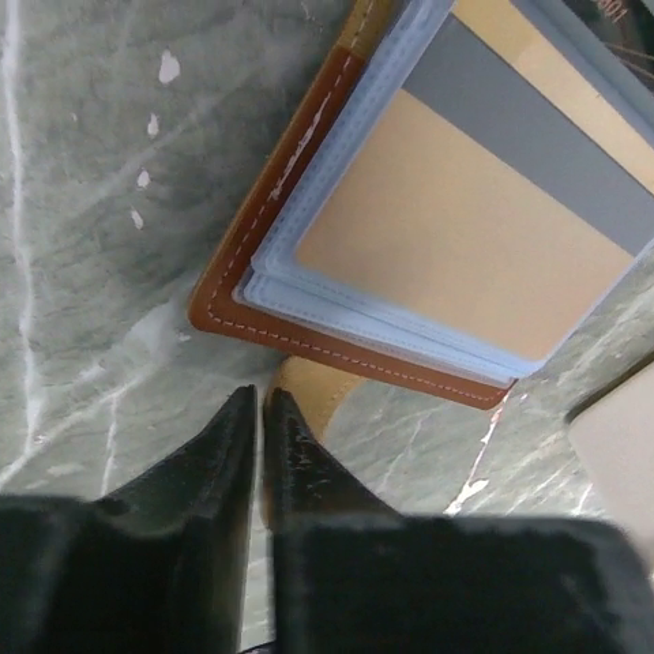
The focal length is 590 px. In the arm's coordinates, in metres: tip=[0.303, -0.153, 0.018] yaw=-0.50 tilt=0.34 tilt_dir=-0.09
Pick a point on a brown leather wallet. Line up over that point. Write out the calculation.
Brown leather wallet: at (220, 316)
Where the gripper would land: (253, 370)
Error right in the image ~ -0.010 m
Error up in the image ~ 0.038 m
Image right, in the arm's axes = (cos(yaw), sin(yaw)) = (cos(-0.50), sin(-0.50)) = (0.878, -0.479)
Image up, in the arm's axes = (-sin(yaw), cos(yaw)) = (0.479, 0.878)
Move = error right * image right + error up * image up = -0.010 * (0.878, -0.479) + 0.038 * (0.479, 0.878) = (0.009, 0.038) m
New position = tip + move = (0.303, -0.153) + (0.009, 0.038) = (0.312, -0.115) m
Length of the move = sqrt(0.009**2 + 0.038**2) = 0.039 m
Lined up to begin with (within 0.02 m)? 0.039 >= 0.02, so no
